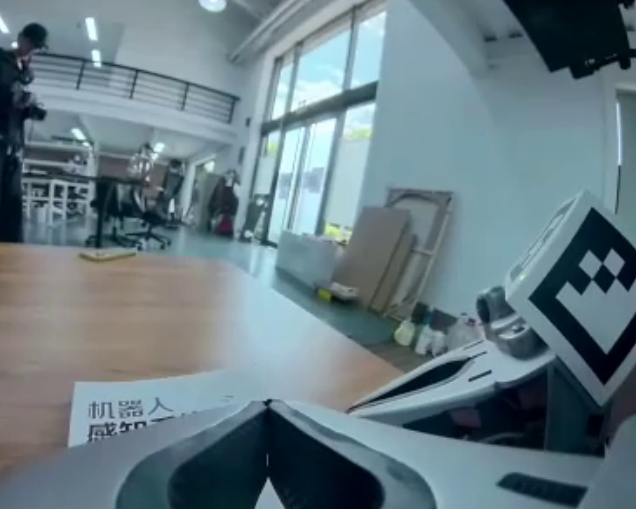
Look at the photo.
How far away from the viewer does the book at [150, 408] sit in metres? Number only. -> 0.17
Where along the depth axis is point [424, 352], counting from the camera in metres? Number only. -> 2.04
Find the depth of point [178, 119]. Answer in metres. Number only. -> 4.71
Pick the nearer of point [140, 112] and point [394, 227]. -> point [394, 227]
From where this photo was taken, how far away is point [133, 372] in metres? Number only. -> 0.21
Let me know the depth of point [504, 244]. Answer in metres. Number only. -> 2.00
